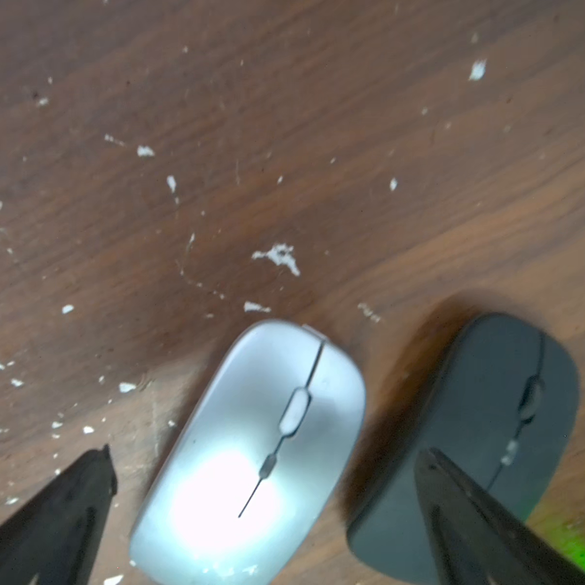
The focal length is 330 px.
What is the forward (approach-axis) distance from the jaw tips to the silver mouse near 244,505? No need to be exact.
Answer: 1 cm.
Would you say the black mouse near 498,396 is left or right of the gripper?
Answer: Pretty sure it's right.
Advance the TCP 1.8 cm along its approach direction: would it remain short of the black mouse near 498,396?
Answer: yes
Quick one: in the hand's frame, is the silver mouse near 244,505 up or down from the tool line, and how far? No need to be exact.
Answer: Shift 3 cm down.
